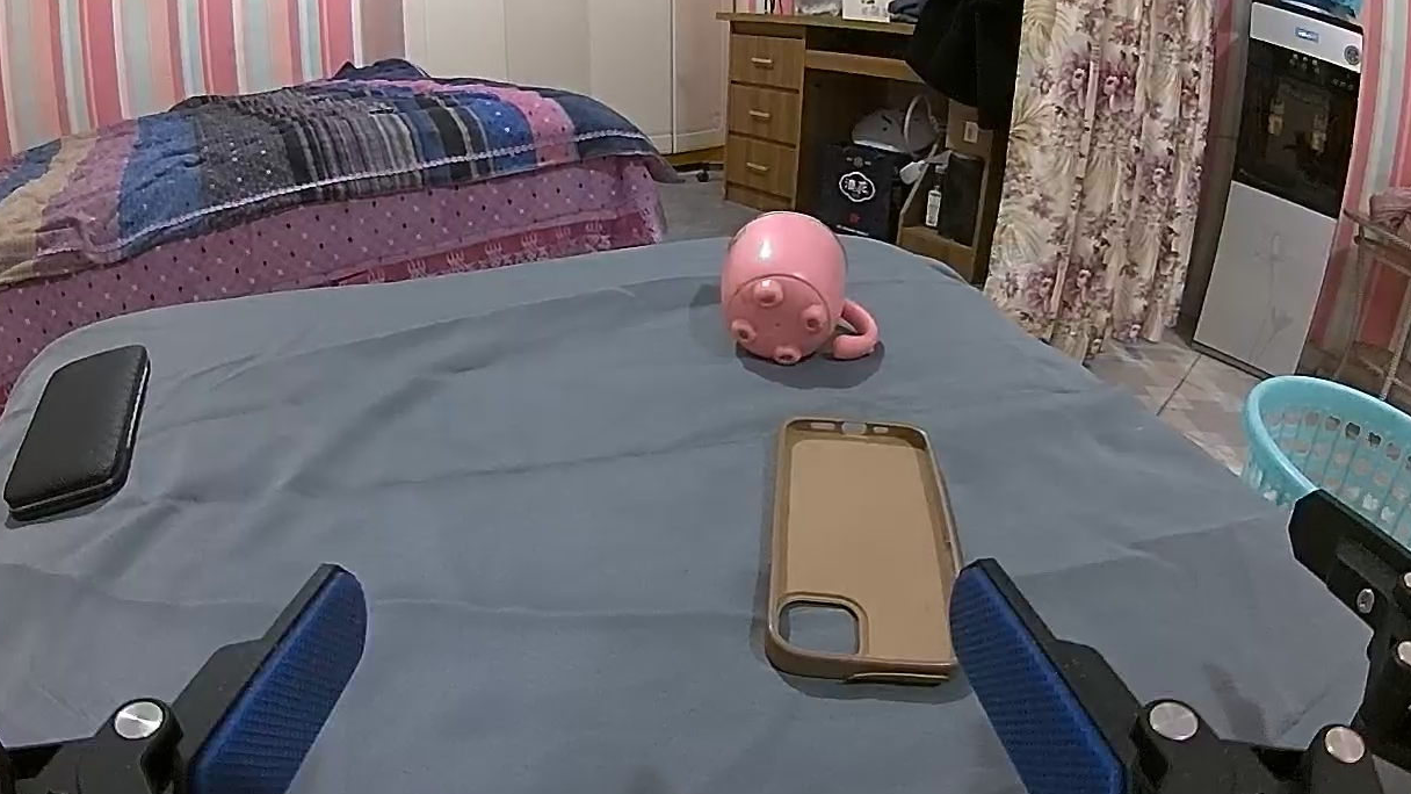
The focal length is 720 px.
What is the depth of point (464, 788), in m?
0.18
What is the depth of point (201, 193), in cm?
97.1
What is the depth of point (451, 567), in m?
0.27
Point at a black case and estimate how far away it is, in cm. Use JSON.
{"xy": [82, 431], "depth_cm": 31.0}
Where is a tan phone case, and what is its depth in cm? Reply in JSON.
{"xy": [862, 535], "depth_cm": 28.3}
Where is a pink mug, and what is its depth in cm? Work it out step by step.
Position in the image: (784, 268)
Endpoints: (755, 219), (813, 352)
Span in the image = √((813 − 755)² + (352 − 219)²) = 145 px
Real span ≈ 8.8 cm
Distance from the camera = focal length × real span ÷ span in the image = 720 × 8.8 ÷ 145 = 43.7 cm
